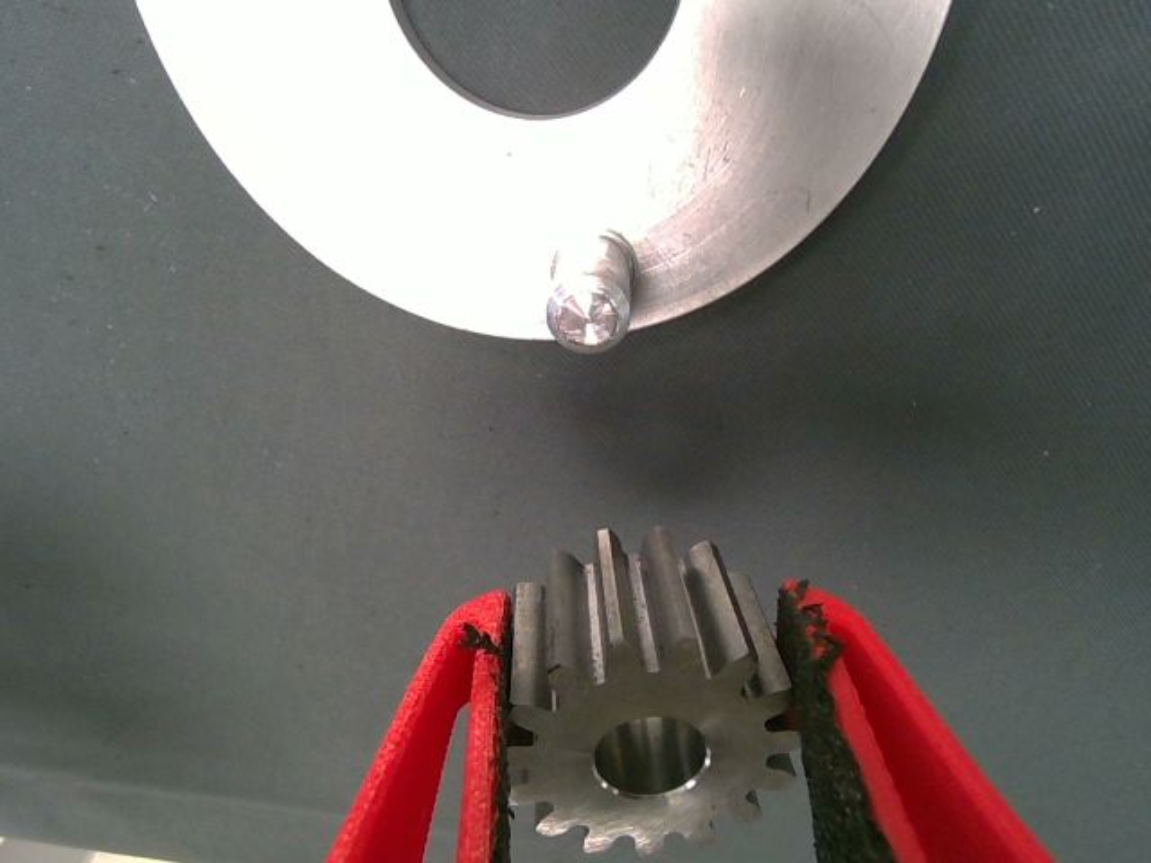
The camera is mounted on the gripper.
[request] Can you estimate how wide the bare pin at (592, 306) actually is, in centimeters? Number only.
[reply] 1.4
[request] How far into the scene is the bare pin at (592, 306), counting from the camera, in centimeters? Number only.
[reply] 11.4
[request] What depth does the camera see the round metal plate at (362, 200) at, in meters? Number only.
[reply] 0.123
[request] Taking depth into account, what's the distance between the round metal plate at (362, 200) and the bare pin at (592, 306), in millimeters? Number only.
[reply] 47
